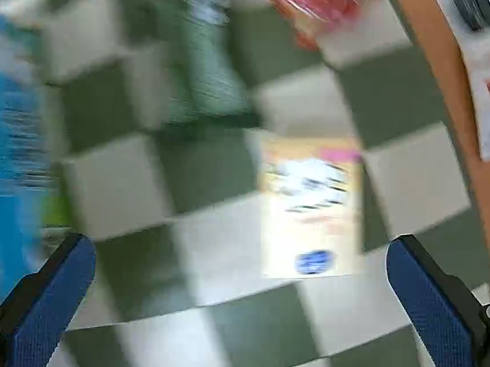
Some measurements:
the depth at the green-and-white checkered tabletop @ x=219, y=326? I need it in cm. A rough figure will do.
~26 centimeters
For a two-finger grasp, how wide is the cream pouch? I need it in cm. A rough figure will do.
~7 centimeters
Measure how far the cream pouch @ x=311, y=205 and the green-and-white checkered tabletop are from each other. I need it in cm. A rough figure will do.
~13 centimeters
